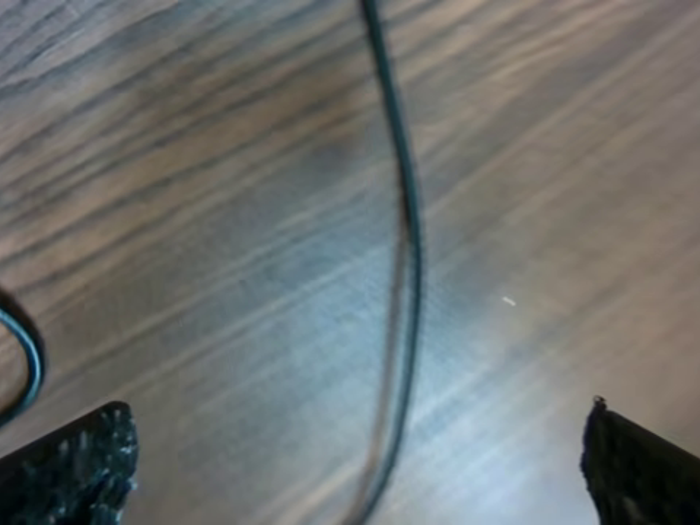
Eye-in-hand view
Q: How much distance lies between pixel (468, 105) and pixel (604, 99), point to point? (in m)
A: 0.049 m
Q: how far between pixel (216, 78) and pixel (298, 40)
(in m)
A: 0.024 m
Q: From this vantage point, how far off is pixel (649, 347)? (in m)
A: 0.205 m
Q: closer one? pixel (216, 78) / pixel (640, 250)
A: pixel (216, 78)
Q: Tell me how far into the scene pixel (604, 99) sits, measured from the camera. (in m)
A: 0.153 m
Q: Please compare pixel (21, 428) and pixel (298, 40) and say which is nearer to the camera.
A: pixel (298, 40)
